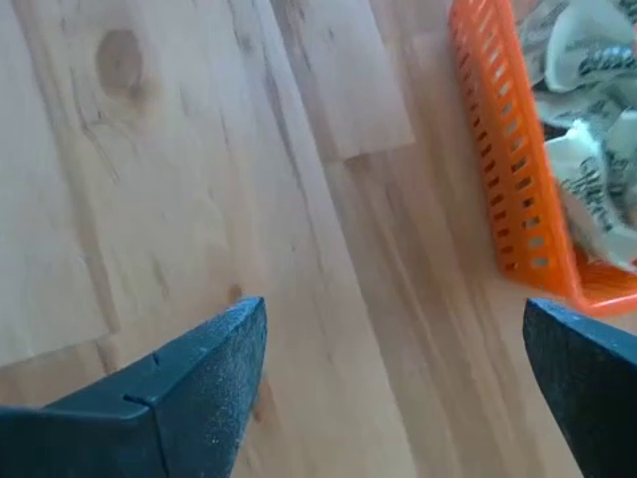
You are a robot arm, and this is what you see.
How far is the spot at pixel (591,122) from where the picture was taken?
15.1 cm.
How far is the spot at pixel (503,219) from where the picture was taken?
17.0 cm.
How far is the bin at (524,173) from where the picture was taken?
14.3 cm.
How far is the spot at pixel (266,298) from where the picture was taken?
17.0 cm.
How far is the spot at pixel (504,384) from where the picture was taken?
17.5 cm.
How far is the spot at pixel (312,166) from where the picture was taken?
18.2 cm.
